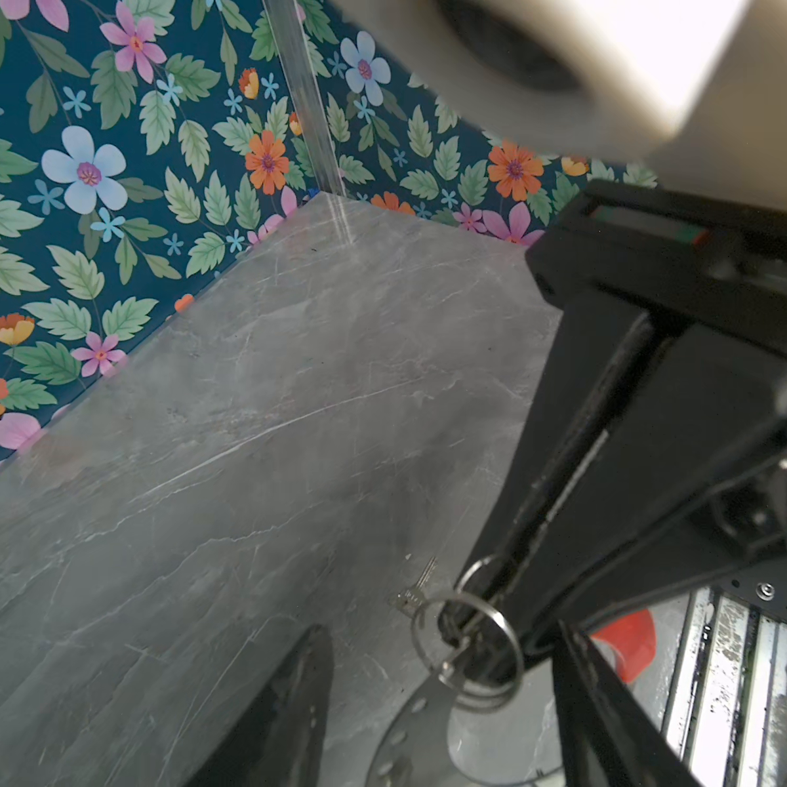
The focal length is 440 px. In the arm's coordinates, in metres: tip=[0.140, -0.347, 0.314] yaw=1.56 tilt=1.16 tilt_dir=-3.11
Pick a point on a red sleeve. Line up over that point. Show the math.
Red sleeve: at (631, 643)
Where the gripper would land: (440, 652)
Offset right in the picture ≈ 0.069 m
Offset up in the picture ≈ 0.020 m
Picture right, in the arm's axes = (cos(yaw), sin(yaw)) = (cos(1.56), sin(1.56)) = (0.011, 1.000)
Picture up, in the arm's axes = (-sin(yaw), cos(yaw)) = (-1.000, 0.011)
Move = offset right × picture right + offset up × picture up = 0.069 × (0.011, 1.000) + 0.020 × (-1.000, 0.011) = (-0.019, 0.069) m
Target = tip + move = (0.140, -0.347) + (-0.019, 0.069) = (0.121, -0.278) m
Distance to move = √((-0.019)² + 0.069²) = 0.072 m
Lined up already (within 0.02 m)? 0.072 ≥ 0.02, so no
